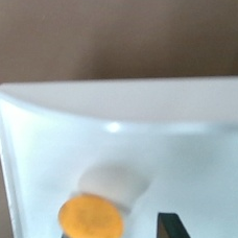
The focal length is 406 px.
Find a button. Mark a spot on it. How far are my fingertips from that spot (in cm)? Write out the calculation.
Where the fingertips would meet: pixel (41, 222), depth ~ 16.4 cm
Button: pixel (90, 226), depth ~ 23.6 cm
Forward = object depth - fingertip depth = 23.6 - 16.4 = 7.2 cm
Right of the fingertips ~ 2.4 cm
Down from the fingertips ~ 2.8 cm
Total distance = sqrt(forward**2 + right**2 + down**2) = sqrt(7.2**2 + 2.4**2 + 2.8**2) = 8.1 cm
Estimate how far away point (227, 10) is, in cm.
40.1
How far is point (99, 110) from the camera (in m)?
0.20
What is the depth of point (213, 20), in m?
0.41
